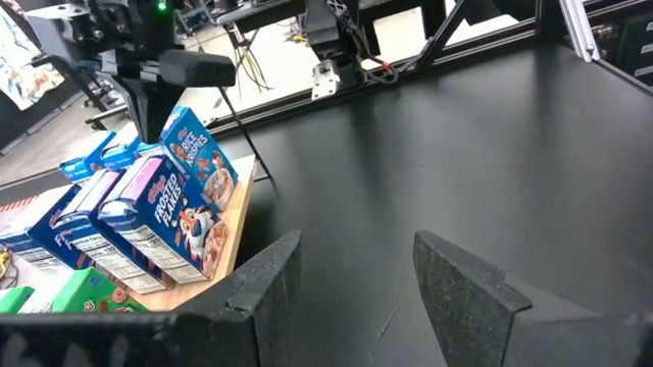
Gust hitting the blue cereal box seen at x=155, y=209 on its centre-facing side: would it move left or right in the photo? left
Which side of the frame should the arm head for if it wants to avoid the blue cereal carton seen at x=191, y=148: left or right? right
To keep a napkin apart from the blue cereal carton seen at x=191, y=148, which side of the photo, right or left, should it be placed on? right
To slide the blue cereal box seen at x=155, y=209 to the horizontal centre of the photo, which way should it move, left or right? right
